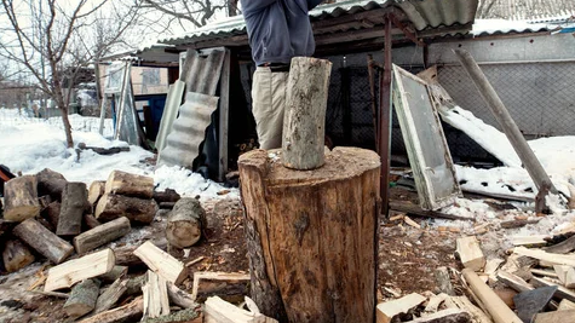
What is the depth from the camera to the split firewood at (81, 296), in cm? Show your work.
Edges: (94, 278), (74, 319)
Real span across the view: about 28.7 cm
Apparent span = sqrt((94 - 74)^2 + (319 - 278)^2) = 46 px
Focal length: about 300 px
Distance = focal length * real span / apparent span = 300 * 28.7 / 46 = 187.2 cm
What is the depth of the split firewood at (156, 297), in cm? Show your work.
Edges: (155, 271), (156, 317)
Real span across the view: about 27.8 cm
Apparent span = sqrt((156 - 155)^2 + (317 - 271)^2) = 46 px
Distance = focal length * real span / apparent span = 300 * 27.8 / 46 = 181.3 cm
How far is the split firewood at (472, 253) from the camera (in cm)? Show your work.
Edges: (464, 235), (477, 272)
Real span across the view: about 31.4 cm
Apparent span = sqrt((477 - 464)^2 + (272 - 235)^2) = 39 px
Distance = focal length * real span / apparent span = 300 * 31.4 / 39 = 241.5 cm
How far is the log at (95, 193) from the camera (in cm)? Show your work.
Edges: (97, 180), (94, 205)
Real span across the view: about 28.8 cm
Apparent span = sqrt((97 - 94)^2 + (205 - 180)^2) = 25 px
Distance = focal length * real span / apparent span = 300 * 28.8 / 25 = 345.6 cm
